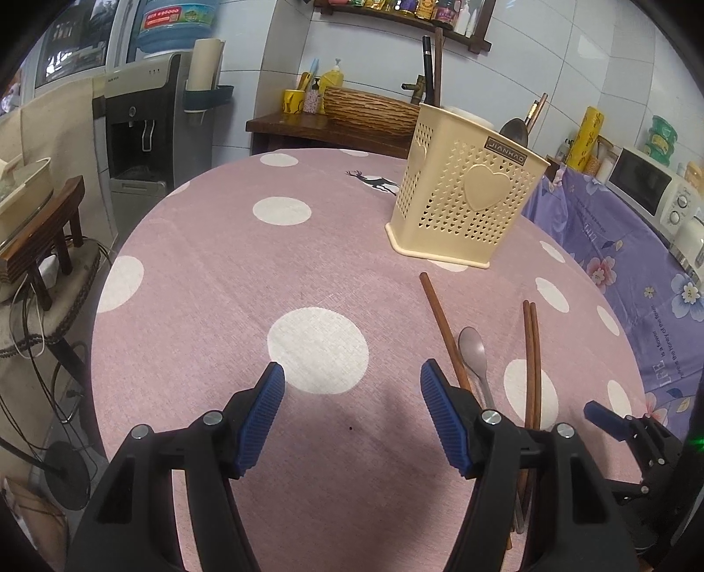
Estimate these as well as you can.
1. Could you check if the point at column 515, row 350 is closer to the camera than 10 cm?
No.
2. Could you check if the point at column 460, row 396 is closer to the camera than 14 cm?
Yes.
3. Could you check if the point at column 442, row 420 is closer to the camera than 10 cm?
Yes.
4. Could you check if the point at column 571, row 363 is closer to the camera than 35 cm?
Yes.
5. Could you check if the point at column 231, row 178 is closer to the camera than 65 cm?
Yes.
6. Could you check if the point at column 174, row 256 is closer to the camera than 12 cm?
No.
